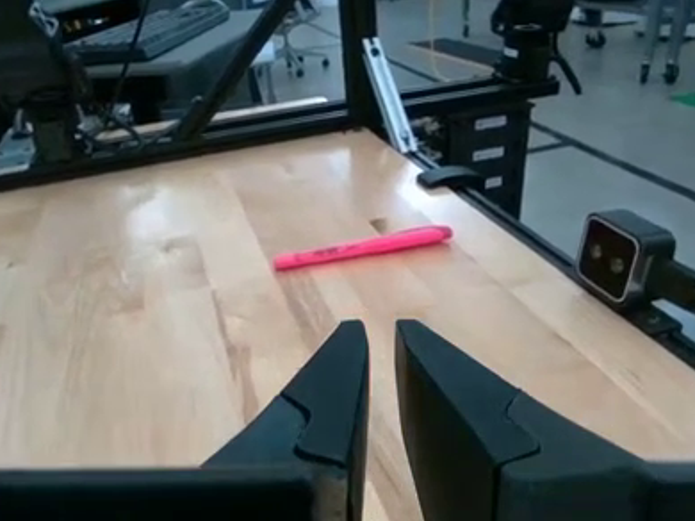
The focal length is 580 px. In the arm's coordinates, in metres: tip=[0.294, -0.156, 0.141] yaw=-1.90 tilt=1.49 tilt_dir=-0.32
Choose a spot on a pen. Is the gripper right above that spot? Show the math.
Pen: pixel (428, 234)
Spot straight below the gripper: below the picture
Gap right in the picture: about 0.066 m
Gap up in the picture: about 0.316 m
Picture right, in the arm's axes = (cos(yaw), sin(yaw)) = (cos(-1.90), sin(-1.90)) = (-0.323, -0.946)
Picture up, in the arm's axes = (-sin(yaw), cos(yaw)) = (0.946, -0.323)
Move = gap right * picture right + gap up * picture up = 0.066 * (-0.323, -0.946) + 0.316 * (0.946, -0.323) = (0.278, -0.165) m
Target = tip + move = (0.294, -0.156) + (0.278, -0.165) = (0.572, -0.321) m
Length of the move = sqrt(0.278^2 + (-0.165)^2) = 0.323 m
Lined up (within 0.02 m)? 0.323 >= 0.02, so no
